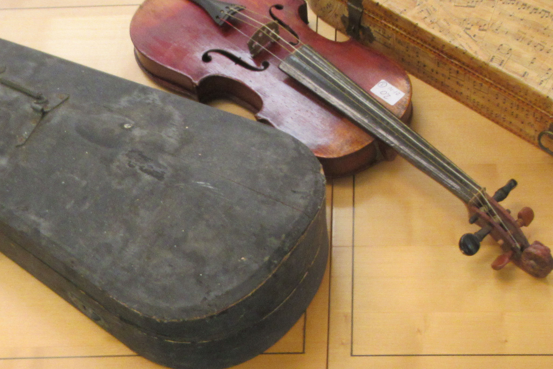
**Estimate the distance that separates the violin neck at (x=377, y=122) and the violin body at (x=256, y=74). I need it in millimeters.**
145 millimeters

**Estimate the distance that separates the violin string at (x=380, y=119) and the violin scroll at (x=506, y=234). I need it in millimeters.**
161 millimeters

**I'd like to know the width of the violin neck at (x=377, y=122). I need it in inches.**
1.1 inches

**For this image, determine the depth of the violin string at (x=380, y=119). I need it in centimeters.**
84.4 centimeters

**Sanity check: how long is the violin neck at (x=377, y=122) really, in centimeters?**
23.7 centimeters

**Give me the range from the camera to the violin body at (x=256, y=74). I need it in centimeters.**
90.1 centimeters

